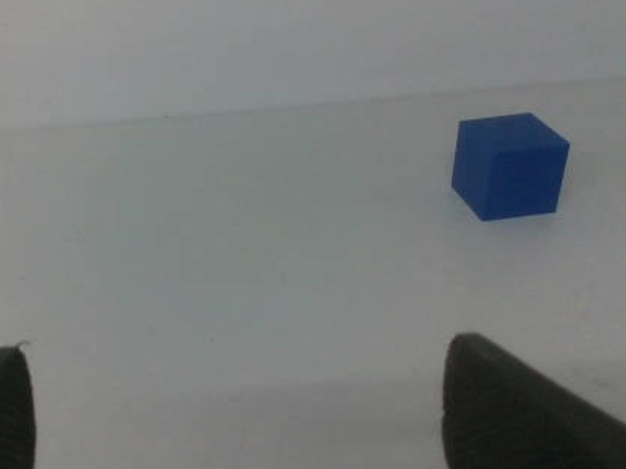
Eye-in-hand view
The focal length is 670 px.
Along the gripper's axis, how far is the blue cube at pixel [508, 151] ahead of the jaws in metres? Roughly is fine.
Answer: 0.29
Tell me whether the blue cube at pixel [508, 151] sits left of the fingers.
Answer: No
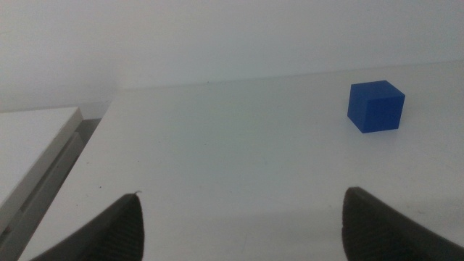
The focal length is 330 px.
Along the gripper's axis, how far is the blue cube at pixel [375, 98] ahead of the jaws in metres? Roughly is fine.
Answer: 0.30
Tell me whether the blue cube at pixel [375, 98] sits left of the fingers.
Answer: No
